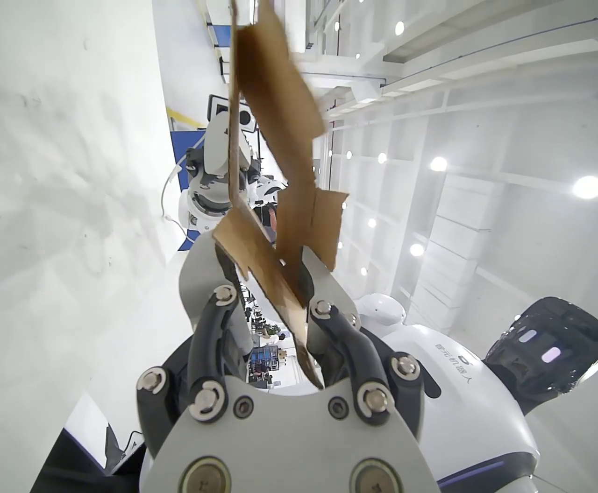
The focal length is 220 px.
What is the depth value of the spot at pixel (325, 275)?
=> 11 cm.
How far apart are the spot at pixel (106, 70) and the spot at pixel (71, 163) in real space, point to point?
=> 17 cm.
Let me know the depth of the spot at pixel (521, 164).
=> 333 cm.
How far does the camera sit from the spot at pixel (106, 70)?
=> 29 cm.
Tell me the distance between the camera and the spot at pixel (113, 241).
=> 30 cm.
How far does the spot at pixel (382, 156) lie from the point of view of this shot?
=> 573 cm.
